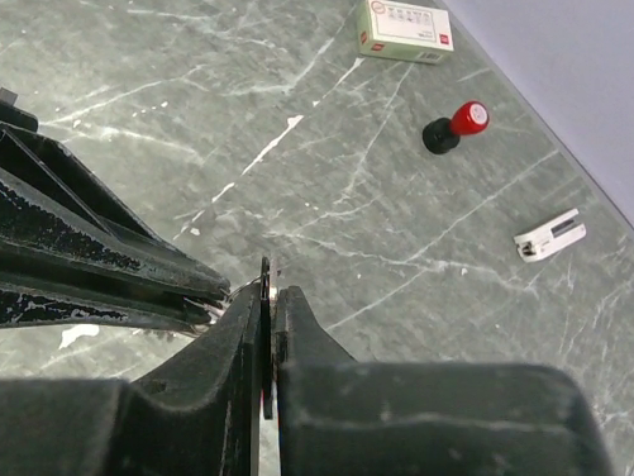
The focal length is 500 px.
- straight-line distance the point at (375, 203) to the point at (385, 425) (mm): 530
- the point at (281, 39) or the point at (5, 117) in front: point at (5, 117)
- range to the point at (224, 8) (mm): 523
